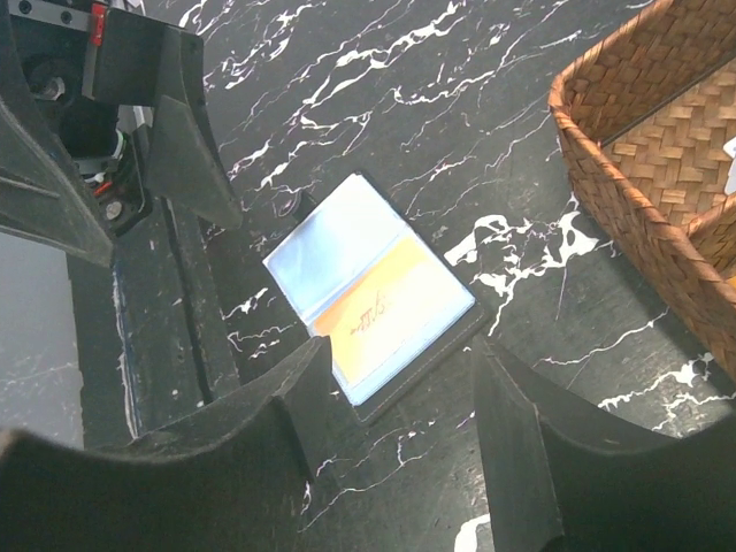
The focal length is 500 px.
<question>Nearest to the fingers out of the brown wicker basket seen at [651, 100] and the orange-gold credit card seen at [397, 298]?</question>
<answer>the orange-gold credit card</answer>
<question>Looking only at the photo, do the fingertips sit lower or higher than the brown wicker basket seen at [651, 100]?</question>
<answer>lower</answer>
